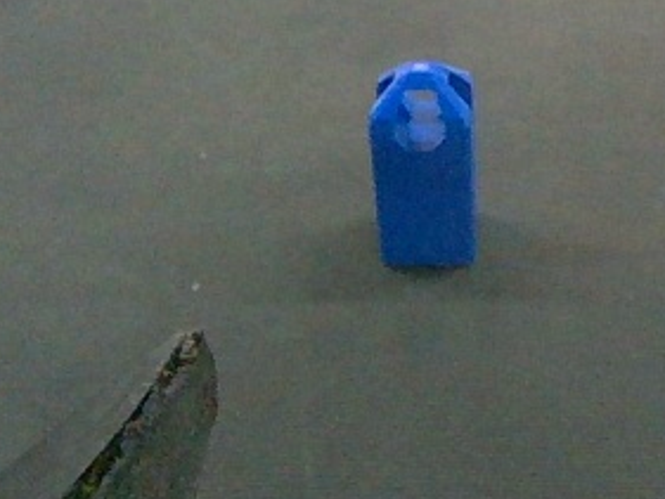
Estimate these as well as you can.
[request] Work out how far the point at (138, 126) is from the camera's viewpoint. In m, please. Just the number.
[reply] 0.616
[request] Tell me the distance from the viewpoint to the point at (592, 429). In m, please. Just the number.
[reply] 0.374
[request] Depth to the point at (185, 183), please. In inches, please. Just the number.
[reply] 21.8
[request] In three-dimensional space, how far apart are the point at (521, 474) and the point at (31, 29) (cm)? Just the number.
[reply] 55.4
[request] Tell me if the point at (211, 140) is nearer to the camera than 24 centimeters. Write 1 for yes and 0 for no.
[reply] 0
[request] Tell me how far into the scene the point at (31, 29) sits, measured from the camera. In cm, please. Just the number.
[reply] 75.7
